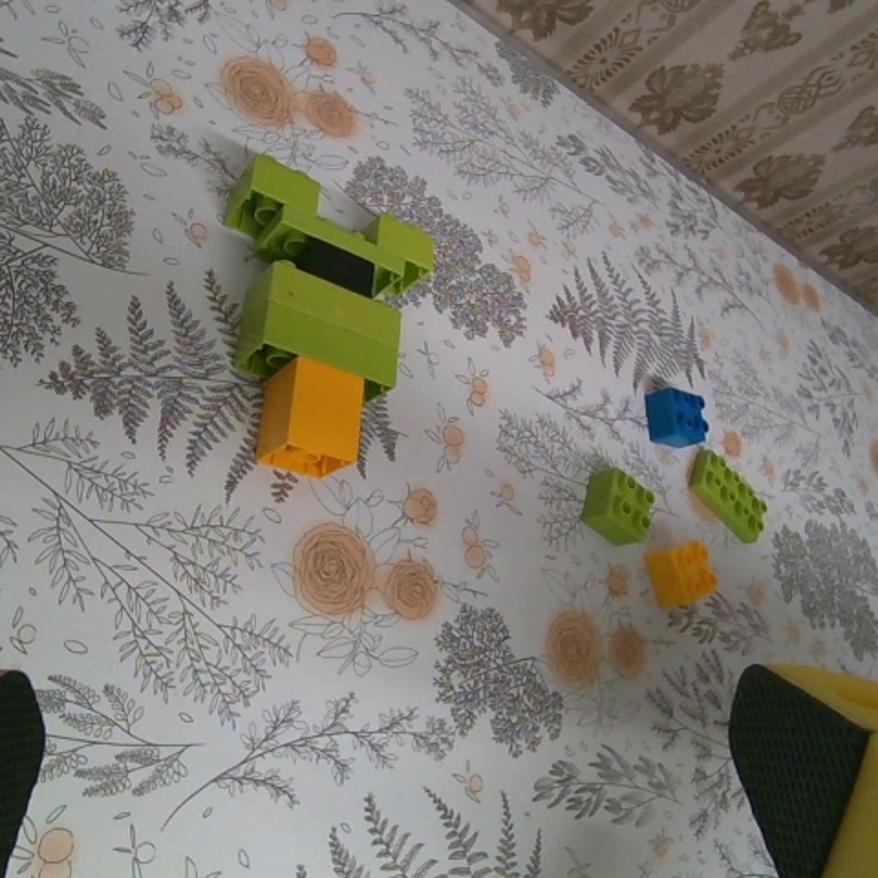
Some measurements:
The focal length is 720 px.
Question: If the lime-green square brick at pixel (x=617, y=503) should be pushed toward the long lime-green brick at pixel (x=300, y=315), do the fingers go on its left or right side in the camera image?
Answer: Right.

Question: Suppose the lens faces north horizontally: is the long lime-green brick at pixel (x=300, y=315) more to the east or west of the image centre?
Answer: West.

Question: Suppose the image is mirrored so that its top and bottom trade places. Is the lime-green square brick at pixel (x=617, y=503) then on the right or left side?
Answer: Right.

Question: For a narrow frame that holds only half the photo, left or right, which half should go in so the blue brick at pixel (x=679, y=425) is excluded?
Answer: Left.

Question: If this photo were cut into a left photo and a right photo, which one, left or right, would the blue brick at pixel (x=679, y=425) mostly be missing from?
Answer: Left.

